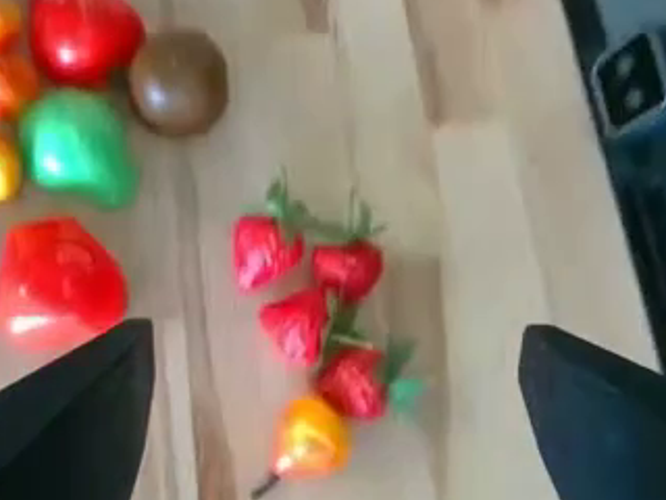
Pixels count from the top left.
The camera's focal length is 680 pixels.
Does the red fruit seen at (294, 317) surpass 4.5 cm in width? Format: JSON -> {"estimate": false}
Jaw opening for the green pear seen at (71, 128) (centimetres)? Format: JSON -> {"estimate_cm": 4.5}
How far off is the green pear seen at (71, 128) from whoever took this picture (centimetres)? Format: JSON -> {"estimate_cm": 29.7}
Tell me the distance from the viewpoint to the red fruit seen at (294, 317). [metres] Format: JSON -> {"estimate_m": 0.285}
